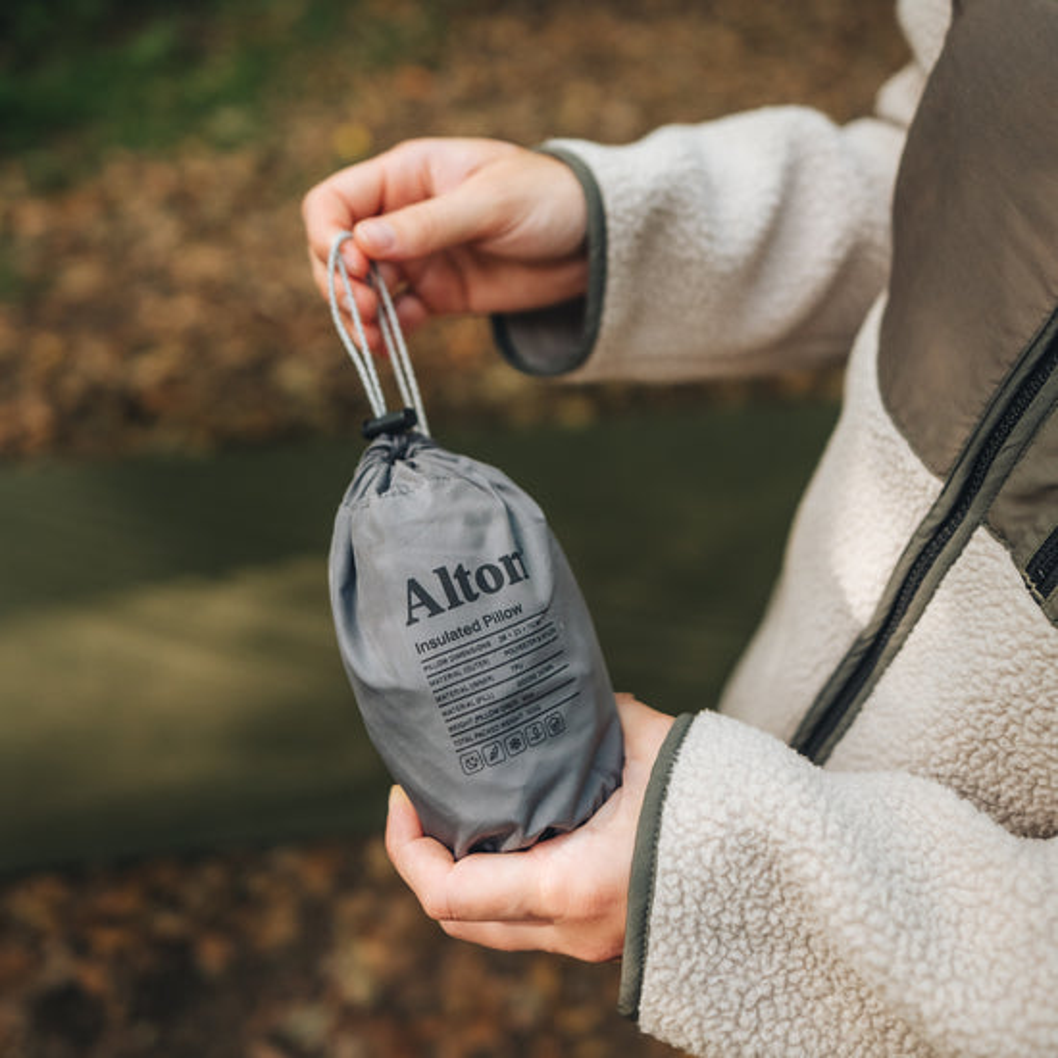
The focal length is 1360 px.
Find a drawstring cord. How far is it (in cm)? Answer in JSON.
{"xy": [362, 345], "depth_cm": 59.1}
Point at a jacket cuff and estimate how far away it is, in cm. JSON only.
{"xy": [645, 872], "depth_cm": 49.4}
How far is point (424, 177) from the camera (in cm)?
66.3
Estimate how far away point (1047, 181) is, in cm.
48.7
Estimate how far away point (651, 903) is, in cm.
49.4
